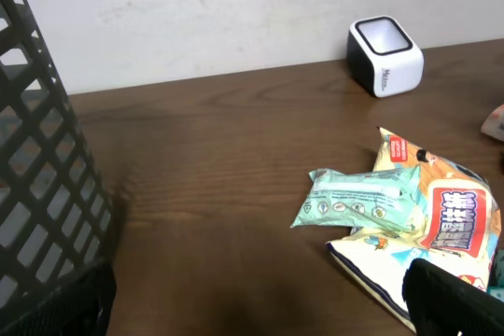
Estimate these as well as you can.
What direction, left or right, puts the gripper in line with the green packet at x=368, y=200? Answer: right
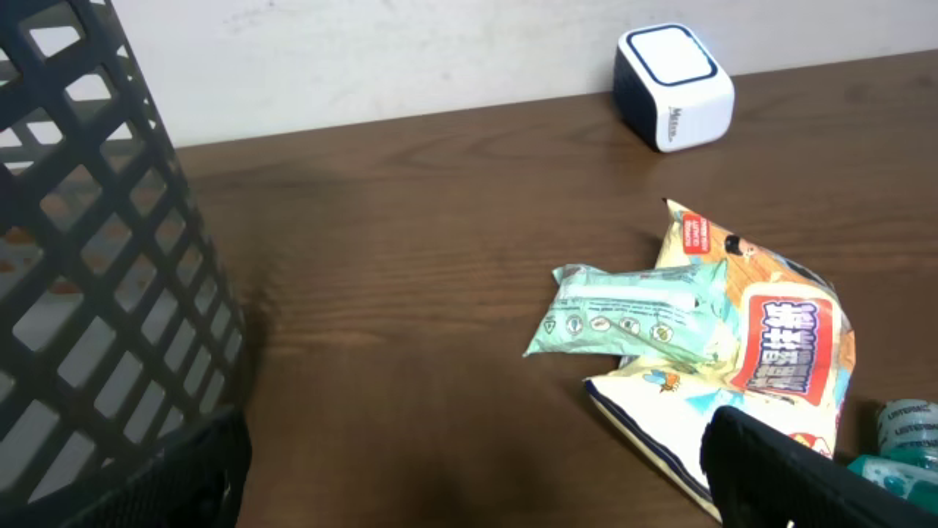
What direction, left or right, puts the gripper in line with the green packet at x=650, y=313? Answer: right
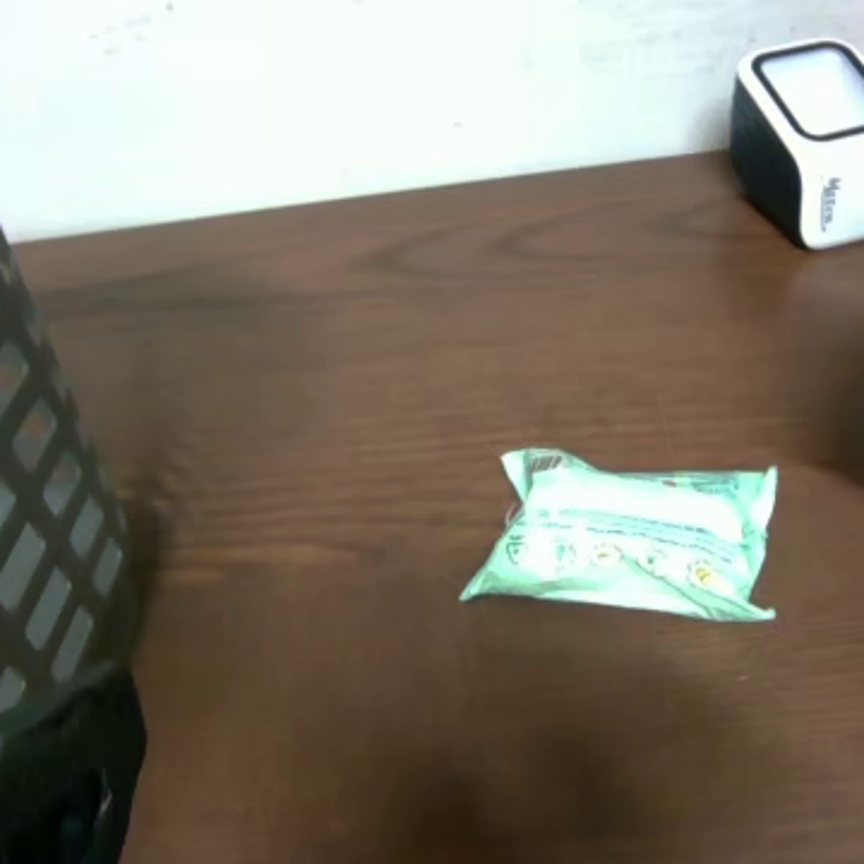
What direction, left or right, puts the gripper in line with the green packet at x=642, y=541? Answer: right
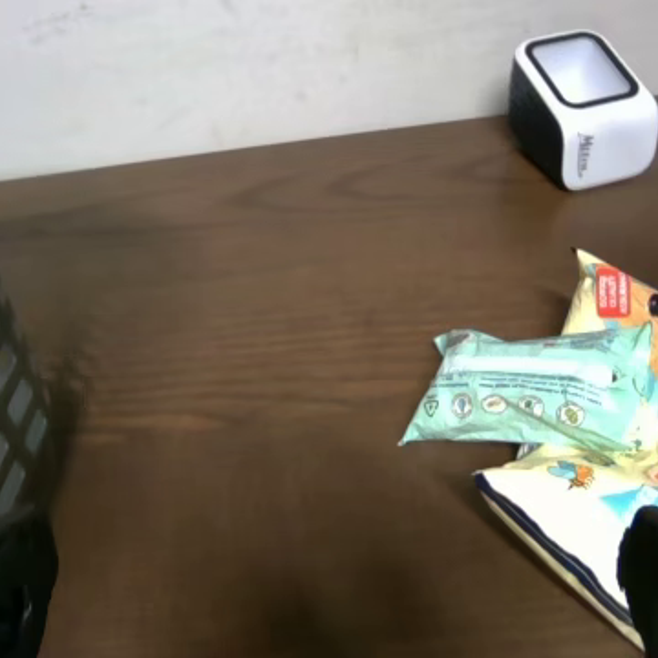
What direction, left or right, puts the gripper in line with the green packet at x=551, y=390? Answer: right
